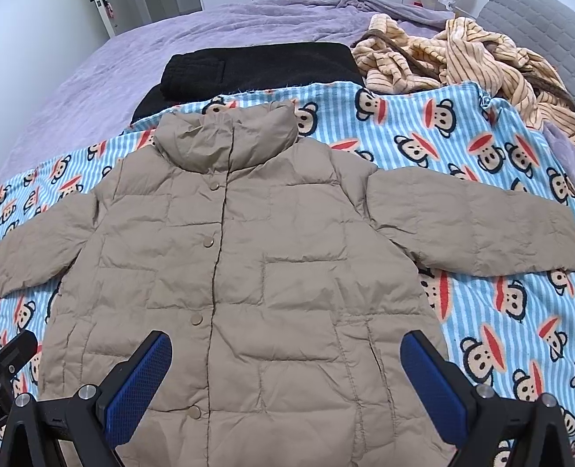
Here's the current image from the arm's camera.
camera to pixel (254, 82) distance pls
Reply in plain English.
It's 48.1 centimeters away.

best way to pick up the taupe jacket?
Pinch a fabric fold, lift slowly

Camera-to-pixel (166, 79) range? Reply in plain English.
Depth: 45.2 centimeters.

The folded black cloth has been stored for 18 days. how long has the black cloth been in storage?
It has been stored for 18 days.

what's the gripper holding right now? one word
Nothing

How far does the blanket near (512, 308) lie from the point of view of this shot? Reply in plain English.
Around 28.5 centimeters.

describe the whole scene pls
A taupe jacket with a front row of snaps is spread out on a blue and white cloth printed with pandas. Behind it are a folded black cloth and a beige and brown bundle of fabric, with a light purple cover underneath. Two blue gripper pads show at the lower left and right.

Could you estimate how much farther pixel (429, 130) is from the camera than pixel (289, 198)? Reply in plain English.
Around 5.8 centimeters deeper.

